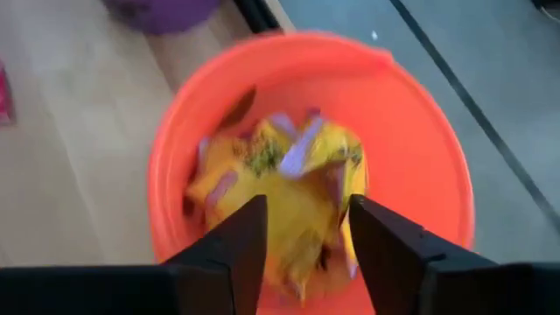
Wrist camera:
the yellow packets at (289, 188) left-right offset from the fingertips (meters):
left by 0.009
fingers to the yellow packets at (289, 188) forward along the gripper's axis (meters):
0.025
